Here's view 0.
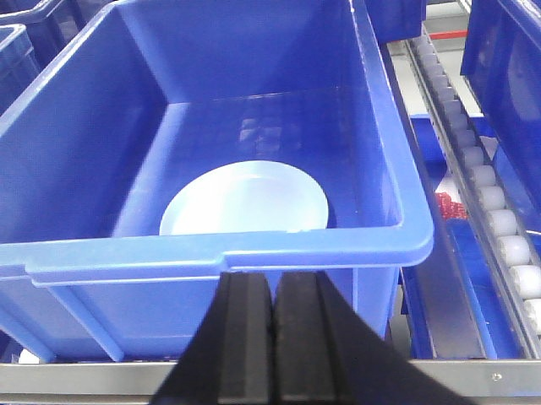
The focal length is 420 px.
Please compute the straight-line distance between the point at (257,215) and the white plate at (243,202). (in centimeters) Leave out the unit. 2.8
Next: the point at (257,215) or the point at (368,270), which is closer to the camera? point at (368,270)
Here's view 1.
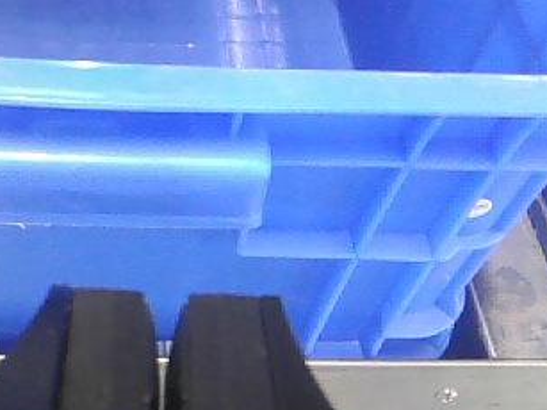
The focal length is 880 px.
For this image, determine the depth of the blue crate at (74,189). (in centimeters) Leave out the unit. 22.9
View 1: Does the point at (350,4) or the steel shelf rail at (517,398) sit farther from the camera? point at (350,4)
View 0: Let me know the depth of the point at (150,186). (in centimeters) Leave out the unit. 55.7
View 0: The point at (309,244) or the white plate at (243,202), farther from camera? white plate at (243,202)
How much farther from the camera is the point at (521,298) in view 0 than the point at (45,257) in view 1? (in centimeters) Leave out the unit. 11.8
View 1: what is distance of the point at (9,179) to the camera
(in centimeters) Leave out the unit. 22.3
